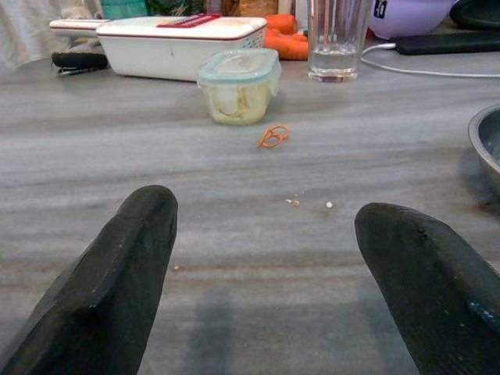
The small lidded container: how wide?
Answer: 2.8 in
